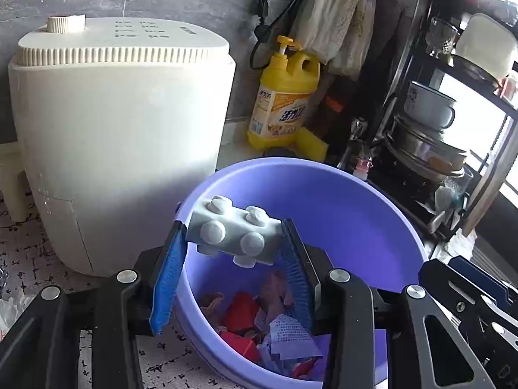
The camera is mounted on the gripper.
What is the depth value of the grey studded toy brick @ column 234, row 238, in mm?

110

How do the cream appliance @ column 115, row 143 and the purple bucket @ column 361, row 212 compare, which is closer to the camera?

cream appliance

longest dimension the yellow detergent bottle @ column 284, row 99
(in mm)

222

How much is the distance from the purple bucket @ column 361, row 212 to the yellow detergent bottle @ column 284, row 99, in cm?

33

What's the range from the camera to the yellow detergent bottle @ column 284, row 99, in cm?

51

